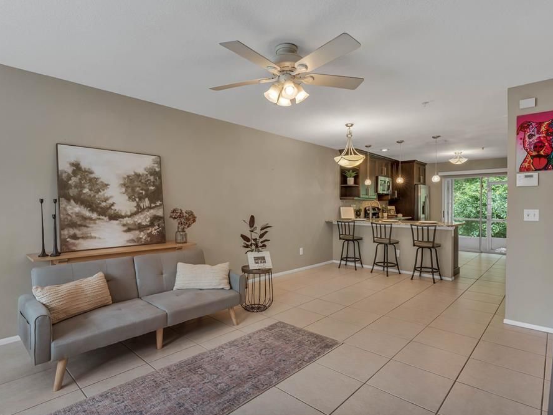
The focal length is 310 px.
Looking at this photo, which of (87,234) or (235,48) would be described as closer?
(235,48)

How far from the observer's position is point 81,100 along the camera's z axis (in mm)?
3300

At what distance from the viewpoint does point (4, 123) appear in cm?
286

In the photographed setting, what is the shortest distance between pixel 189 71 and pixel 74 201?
1785 millimetres

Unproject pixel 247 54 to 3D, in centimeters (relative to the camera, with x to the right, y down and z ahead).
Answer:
(-20, -104, 211)

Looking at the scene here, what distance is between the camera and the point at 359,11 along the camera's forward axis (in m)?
2.07

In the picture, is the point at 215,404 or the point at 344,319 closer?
the point at 215,404

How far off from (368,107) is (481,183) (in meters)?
6.47

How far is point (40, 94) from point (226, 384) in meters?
3.22

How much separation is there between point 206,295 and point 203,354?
1.96 ft

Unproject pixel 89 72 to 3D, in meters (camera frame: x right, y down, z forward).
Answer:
(-1.82, -1.31, 3.00)

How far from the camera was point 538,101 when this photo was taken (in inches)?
126

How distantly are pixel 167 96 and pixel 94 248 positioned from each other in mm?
1901

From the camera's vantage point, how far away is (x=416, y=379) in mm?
2348

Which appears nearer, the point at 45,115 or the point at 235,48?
the point at 235,48

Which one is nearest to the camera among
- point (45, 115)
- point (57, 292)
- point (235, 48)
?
point (235, 48)

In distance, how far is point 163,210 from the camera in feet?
12.9

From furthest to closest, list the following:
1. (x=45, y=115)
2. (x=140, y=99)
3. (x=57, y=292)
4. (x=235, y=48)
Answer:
(x=140, y=99), (x=45, y=115), (x=57, y=292), (x=235, y=48)

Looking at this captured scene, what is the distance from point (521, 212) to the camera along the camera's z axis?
3.34m

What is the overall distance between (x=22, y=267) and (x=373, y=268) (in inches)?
219

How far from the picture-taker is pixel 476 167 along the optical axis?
858cm

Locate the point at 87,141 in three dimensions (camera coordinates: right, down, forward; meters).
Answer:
(-2.05, -0.71, 3.34)

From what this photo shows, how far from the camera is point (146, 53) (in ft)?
8.63
